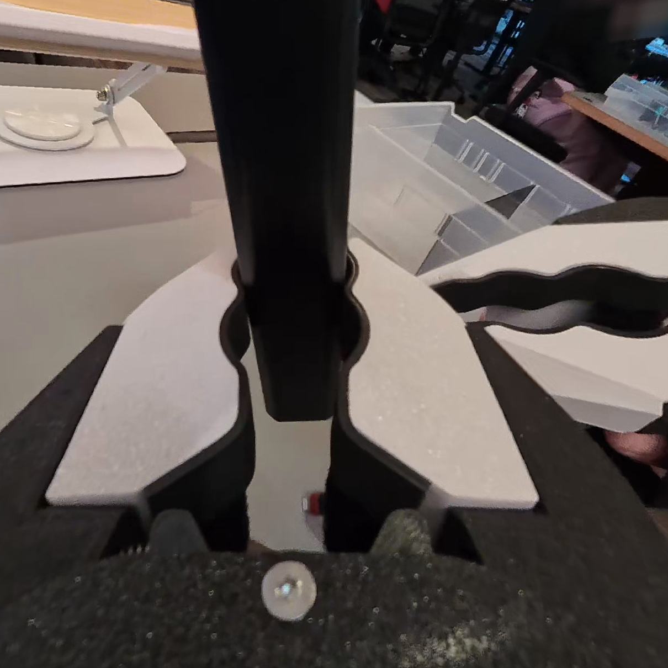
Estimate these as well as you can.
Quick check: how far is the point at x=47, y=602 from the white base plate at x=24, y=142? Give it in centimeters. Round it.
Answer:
~42 cm.
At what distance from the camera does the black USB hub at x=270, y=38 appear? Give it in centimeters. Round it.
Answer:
~6 cm.
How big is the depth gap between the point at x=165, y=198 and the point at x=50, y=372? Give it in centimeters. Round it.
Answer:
~13 cm.
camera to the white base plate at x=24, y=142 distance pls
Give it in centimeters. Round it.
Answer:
~34 cm.
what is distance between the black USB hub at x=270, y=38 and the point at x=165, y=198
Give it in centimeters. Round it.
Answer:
~36 cm.
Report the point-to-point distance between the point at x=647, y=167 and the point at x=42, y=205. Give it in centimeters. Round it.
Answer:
~188 cm.
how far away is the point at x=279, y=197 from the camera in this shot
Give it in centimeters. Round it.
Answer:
~8 cm.
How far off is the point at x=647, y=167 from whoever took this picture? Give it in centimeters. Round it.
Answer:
~158 cm.
